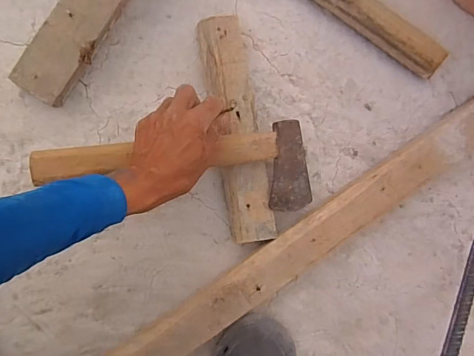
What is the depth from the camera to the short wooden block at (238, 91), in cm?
54.8
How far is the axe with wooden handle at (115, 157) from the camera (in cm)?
50.4
